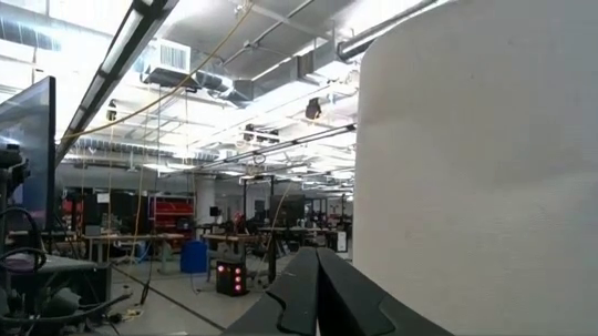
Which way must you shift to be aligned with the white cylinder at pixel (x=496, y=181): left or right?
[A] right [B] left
[A] right
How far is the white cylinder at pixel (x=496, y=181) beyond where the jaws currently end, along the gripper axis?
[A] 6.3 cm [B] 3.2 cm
[A] 6.3 cm
